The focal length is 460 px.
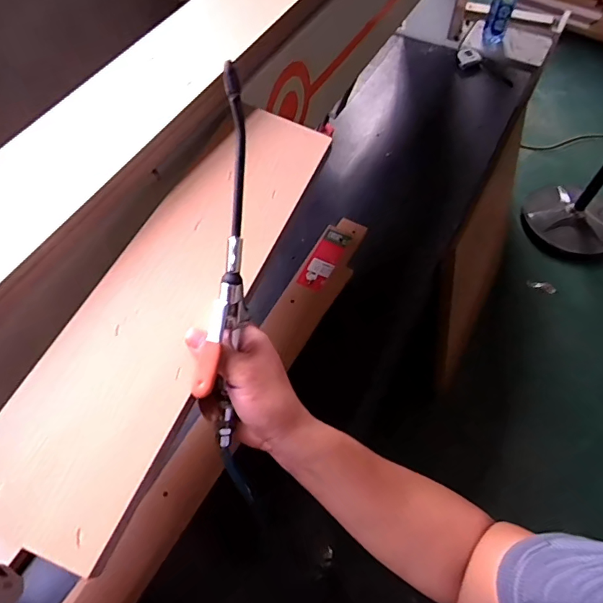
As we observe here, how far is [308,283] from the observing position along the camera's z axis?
2.888ft

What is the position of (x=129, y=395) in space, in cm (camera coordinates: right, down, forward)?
(-14.2, 7.8, 38.0)

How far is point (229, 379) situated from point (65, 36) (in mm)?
1768

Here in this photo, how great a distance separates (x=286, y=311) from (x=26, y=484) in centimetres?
57.0

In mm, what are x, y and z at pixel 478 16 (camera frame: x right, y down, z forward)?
(626, -1008, 1632)

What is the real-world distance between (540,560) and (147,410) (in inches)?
12.91

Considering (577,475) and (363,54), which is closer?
(363,54)

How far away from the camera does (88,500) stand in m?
0.34

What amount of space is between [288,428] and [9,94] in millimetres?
1708

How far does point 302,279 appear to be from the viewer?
34.84 inches

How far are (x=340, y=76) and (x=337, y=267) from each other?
49.2cm

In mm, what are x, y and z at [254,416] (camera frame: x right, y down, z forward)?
(-39, 96, 385)

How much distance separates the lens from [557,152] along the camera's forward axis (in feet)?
7.95

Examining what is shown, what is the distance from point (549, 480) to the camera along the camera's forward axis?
4.989 feet

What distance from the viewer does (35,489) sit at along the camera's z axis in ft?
1.10

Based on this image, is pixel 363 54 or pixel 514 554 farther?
pixel 363 54

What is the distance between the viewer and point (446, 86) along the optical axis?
4.981ft

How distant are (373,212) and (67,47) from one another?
4.221 feet

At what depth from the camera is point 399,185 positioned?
1.23 metres

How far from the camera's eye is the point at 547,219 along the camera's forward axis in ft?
7.11

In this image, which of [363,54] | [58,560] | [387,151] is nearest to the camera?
[58,560]

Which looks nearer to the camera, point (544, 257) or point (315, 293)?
point (315, 293)

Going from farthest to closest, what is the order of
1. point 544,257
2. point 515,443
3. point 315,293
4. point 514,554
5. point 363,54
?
point 544,257 → point 515,443 → point 363,54 → point 315,293 → point 514,554
